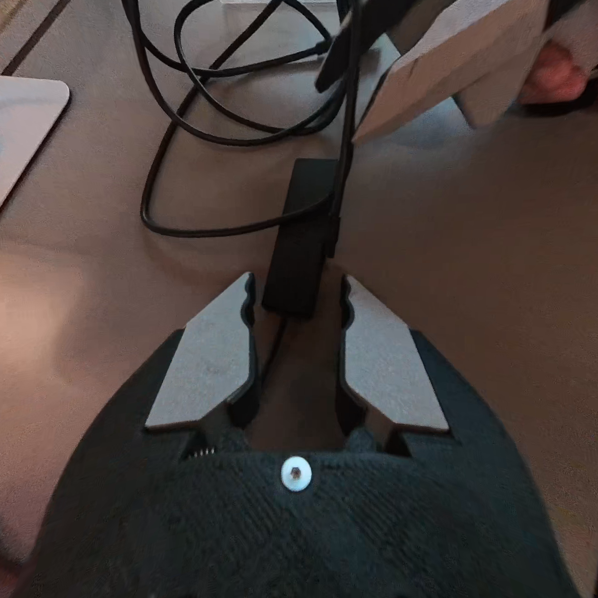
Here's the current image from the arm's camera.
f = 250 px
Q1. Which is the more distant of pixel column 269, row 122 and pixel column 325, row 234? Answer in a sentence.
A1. Pixel column 269, row 122 is deeper.

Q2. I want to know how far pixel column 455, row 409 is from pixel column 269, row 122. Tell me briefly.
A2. roughly 0.225 m

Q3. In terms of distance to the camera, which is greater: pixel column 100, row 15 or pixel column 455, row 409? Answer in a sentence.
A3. The more distant is pixel column 100, row 15.

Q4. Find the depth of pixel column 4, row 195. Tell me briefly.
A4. Roughly 0.227 m.

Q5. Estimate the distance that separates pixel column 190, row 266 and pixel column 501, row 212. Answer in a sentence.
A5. The distance is about 0.201 m.

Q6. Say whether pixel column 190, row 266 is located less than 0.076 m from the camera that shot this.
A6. No

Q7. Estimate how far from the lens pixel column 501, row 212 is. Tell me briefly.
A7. Approximately 0.149 m.

